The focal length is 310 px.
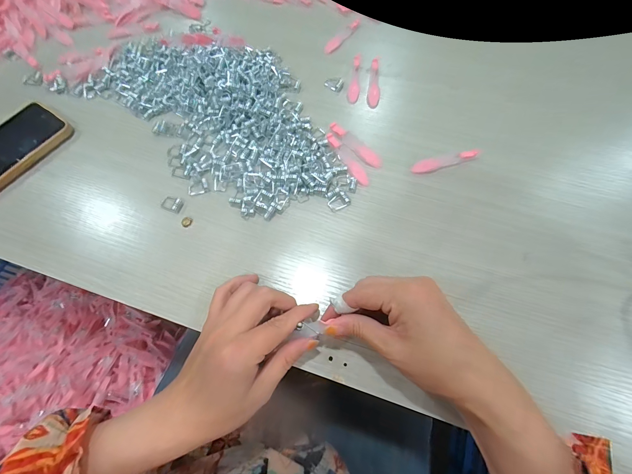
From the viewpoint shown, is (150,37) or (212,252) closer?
(212,252)

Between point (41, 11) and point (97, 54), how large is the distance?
14.5 cm

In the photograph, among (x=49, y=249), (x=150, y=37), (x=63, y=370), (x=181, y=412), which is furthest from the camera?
(x=63, y=370)

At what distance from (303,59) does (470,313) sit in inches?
14.70

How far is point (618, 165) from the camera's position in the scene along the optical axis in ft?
2.17

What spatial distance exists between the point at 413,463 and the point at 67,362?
2.076 ft

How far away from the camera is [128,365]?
0.59 metres

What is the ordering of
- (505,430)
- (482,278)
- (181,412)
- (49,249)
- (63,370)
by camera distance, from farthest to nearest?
(63,370)
(49,249)
(482,278)
(181,412)
(505,430)

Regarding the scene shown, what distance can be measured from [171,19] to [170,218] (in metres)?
0.33

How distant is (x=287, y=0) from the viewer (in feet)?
1.53

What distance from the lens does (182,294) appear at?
0.29m

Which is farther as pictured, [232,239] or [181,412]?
[232,239]

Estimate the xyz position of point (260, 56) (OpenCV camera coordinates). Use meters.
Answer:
(-0.073, -0.238, 0.403)

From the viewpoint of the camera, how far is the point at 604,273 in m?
0.28

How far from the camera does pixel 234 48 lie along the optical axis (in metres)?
0.39

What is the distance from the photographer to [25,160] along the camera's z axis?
346 mm

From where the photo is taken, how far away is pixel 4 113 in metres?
0.37

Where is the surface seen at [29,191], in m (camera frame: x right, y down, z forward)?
(-0.320, -0.051, 0.341)

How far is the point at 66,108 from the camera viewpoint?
1.263 ft

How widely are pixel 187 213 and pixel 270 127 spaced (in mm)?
134

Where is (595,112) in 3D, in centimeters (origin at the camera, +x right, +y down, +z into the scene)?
(61.4, -27.4, 67.2)

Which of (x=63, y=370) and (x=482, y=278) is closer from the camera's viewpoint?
(x=482, y=278)

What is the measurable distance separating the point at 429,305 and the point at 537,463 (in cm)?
10.9
